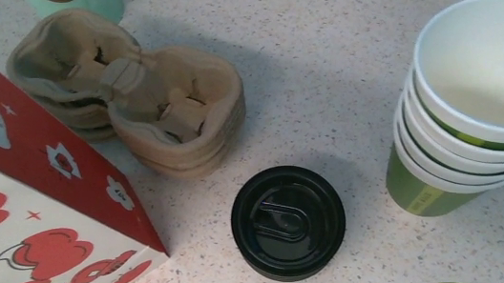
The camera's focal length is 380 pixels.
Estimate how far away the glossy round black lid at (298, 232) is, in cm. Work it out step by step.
Real span ≈ 8.9 cm
Edges: (247, 182), (328, 262)
Span in the image = √((328 - 247)² + (262 - 182)²) = 114 px
Distance = focal length × real span / span in the image = 380 × 8.9 / 114 = 29.7 cm
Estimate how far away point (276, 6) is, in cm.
47.0
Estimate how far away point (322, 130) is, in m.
0.385
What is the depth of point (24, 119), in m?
0.236
